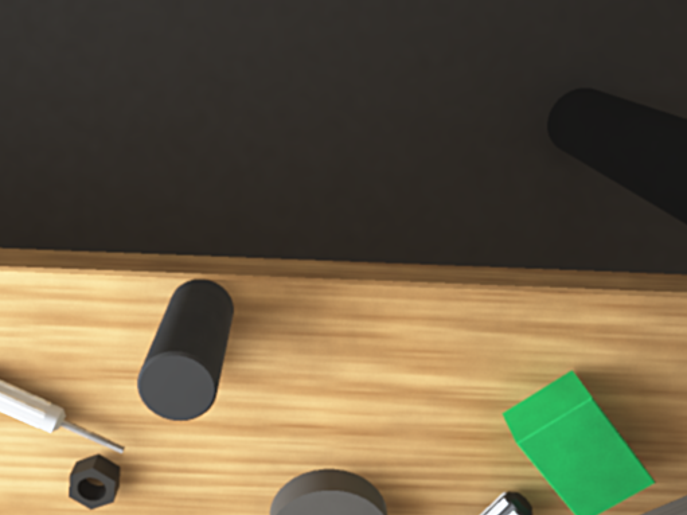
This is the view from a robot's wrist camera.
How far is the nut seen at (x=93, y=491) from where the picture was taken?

387 mm

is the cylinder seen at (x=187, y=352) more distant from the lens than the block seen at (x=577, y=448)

no

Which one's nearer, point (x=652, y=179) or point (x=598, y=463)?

point (x=598, y=463)

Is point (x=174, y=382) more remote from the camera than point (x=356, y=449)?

no

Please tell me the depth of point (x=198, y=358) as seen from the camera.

279 mm

